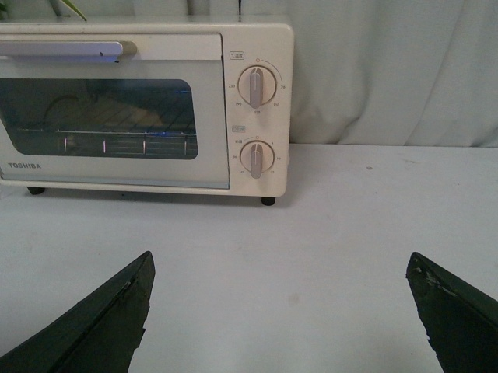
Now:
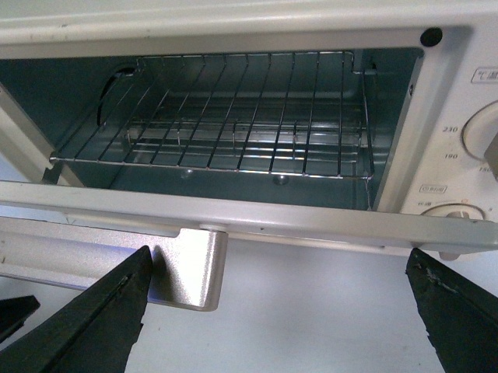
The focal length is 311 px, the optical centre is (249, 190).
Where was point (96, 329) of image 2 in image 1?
on the gripper
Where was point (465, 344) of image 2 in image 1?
on the gripper
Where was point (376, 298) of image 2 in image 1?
[226, 221]
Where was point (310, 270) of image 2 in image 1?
[186, 209]
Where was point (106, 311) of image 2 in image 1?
on the gripper
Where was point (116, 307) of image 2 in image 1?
on the gripper
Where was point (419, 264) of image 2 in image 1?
on the gripper
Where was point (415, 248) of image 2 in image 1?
on the gripper
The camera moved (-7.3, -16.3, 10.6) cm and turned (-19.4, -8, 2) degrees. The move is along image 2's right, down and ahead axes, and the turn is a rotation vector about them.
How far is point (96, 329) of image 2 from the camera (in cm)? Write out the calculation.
In image 1: it moves with the camera, so can't triangulate
Estimated depth ≈ 6.9 cm
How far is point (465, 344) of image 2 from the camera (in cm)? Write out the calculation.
In image 1: it moves with the camera, so can't triangulate
Estimated depth ≈ 7.7 cm
